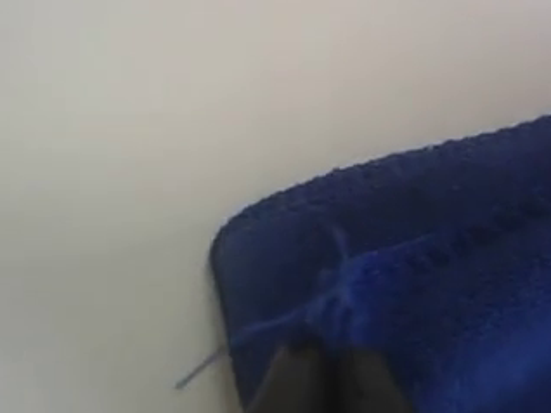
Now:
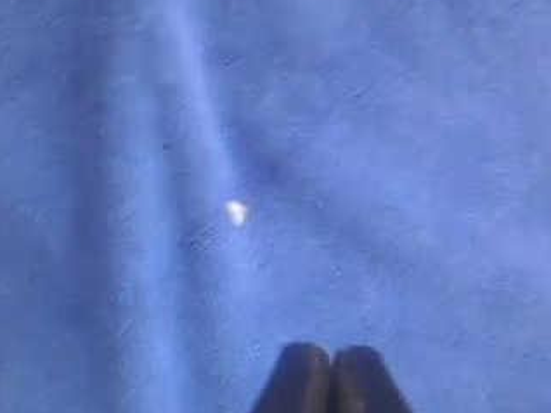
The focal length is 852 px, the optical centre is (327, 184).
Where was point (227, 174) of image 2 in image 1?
out of view
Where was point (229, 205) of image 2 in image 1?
out of view
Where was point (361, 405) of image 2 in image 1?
on the gripper
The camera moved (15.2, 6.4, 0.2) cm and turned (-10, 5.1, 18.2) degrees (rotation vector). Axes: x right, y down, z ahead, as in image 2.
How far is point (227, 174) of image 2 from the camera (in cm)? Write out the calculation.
Match in image 1: out of view, so can't triangulate
Depth by eye ≈ 18.4 cm
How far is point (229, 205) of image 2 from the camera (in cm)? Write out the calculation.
Match in image 1: out of view, so can't triangulate
Depth by eye ≈ 18.3 cm
